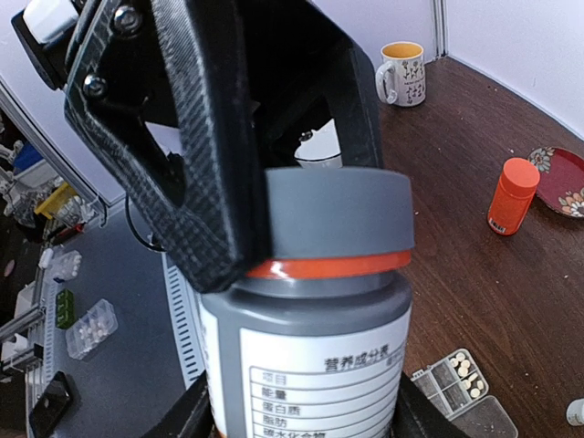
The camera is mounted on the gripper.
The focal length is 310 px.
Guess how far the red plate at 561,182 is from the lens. 0.385 meters.
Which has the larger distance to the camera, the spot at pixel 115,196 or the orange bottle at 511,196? The spot at pixel 115,196.
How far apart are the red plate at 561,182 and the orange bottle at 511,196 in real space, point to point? 0.190 meters.
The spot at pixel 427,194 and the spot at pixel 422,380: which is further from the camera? The spot at pixel 427,194.
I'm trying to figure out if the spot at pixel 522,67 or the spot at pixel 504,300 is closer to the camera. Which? The spot at pixel 504,300.
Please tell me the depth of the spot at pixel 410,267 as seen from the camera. 0.400 meters.
